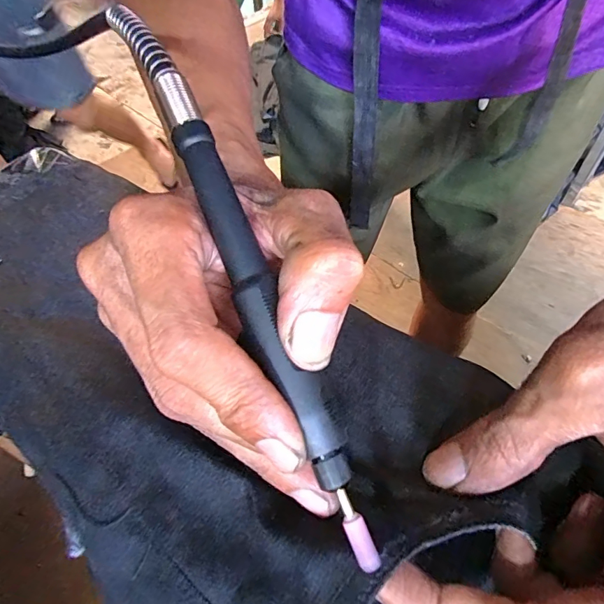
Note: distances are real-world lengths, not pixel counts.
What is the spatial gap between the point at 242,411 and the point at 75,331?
13.6 centimetres

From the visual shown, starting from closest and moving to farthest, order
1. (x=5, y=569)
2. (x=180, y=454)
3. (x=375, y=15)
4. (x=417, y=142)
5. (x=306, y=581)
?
1. (x=306, y=581)
2. (x=180, y=454)
3. (x=375, y=15)
4. (x=417, y=142)
5. (x=5, y=569)

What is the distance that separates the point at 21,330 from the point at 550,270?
1.523 m

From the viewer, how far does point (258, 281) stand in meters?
0.143

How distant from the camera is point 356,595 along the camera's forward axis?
0.135 metres

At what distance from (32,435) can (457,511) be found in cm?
17.0

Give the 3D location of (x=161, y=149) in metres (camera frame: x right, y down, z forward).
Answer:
(-0.516, -0.562, 1.623)

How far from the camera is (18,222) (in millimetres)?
275

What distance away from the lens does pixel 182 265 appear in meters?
0.133

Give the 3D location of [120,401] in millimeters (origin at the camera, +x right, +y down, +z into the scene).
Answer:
(-76, 41, 188)

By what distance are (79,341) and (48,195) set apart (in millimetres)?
127

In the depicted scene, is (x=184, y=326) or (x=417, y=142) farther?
(x=417, y=142)

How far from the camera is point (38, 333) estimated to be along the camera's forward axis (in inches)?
8.85

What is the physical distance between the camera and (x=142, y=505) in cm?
16.8

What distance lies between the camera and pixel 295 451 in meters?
0.131

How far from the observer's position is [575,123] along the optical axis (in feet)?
1.525

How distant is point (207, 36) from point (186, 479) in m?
0.254

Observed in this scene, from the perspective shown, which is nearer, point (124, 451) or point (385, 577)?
point (385, 577)

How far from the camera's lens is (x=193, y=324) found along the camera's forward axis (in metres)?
0.123

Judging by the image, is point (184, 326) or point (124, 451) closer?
point (184, 326)

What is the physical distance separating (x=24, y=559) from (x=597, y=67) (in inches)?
53.39

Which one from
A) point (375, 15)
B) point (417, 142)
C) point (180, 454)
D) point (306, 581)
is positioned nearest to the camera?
point (306, 581)

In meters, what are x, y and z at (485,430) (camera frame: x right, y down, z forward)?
(0.062, 0.043, 0.153)
